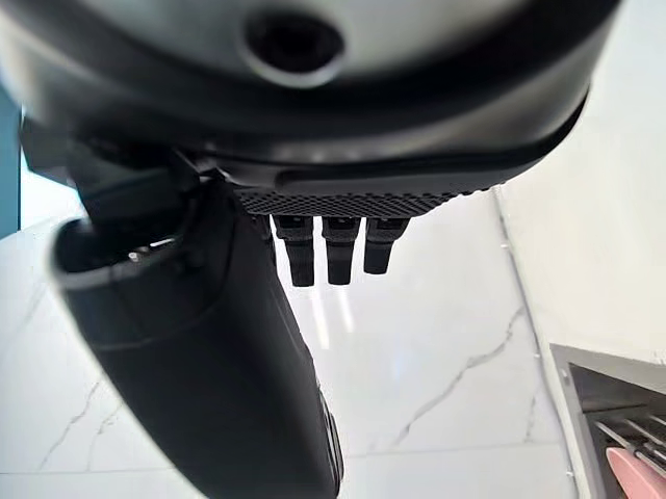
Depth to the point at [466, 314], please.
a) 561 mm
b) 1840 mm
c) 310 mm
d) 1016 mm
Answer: a
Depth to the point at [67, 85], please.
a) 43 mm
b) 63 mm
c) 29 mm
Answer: a
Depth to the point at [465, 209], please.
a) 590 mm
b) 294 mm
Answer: a
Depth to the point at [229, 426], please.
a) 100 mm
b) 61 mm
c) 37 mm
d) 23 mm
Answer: b
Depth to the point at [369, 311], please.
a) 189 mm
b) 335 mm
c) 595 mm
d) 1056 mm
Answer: c
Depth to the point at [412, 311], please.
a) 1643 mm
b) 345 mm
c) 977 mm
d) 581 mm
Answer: d
